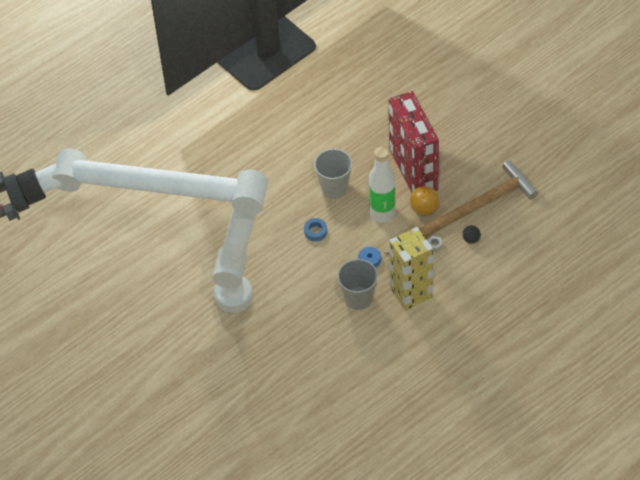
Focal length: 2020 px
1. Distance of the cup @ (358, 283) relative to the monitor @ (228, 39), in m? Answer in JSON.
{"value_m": 0.72}
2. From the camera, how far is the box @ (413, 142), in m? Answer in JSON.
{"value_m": 4.59}
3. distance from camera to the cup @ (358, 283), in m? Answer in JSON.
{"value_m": 4.59}
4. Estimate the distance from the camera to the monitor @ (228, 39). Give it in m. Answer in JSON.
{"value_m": 4.88}
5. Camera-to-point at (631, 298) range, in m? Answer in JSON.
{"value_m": 4.56}
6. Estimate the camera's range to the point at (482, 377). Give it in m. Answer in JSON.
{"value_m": 4.46}
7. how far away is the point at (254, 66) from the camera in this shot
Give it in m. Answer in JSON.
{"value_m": 4.99}
